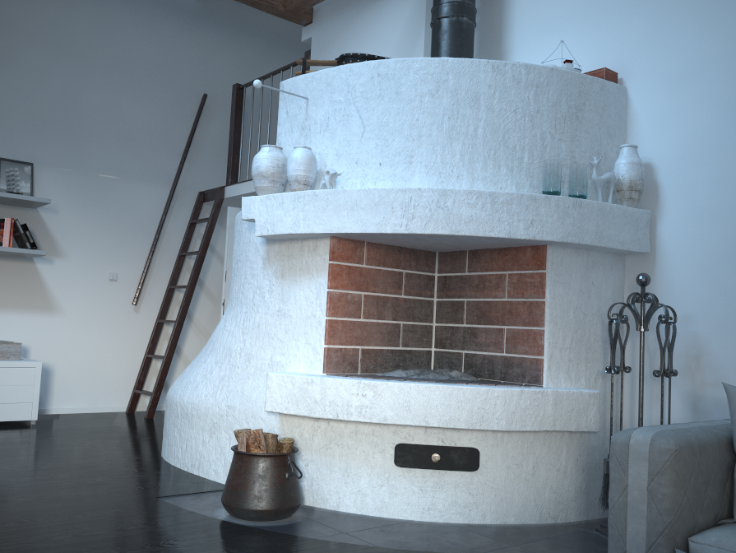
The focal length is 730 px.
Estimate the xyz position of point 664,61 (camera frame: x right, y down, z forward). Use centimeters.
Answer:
(158, -115, 387)

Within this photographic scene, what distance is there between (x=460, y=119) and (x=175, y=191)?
4.45 metres

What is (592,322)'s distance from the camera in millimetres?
3769

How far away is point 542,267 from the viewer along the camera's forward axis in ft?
12.1

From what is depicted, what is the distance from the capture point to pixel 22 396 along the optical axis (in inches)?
231

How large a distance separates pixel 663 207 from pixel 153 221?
505cm

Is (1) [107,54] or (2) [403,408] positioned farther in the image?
(1) [107,54]

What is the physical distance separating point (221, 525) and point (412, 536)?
85 cm

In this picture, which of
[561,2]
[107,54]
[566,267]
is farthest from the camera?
[107,54]

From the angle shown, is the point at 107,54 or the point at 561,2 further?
the point at 107,54

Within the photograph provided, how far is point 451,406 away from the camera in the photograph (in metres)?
3.44

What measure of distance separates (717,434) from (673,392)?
115cm

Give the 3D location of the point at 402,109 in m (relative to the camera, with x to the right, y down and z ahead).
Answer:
(0.18, -0.86, 3.74)

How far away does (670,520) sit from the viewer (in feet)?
7.65

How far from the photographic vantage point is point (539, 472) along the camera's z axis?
11.8 ft

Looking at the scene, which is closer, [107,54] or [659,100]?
[659,100]

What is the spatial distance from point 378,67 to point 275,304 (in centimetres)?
139

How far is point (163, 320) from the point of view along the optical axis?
706 cm

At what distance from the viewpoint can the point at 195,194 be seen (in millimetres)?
7557

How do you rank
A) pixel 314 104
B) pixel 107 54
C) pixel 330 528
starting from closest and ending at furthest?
pixel 330 528 < pixel 314 104 < pixel 107 54

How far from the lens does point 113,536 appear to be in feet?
9.92

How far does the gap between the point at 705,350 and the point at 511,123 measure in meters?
1.48

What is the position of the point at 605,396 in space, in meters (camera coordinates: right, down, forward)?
(1.24, 0.62, 3.80)
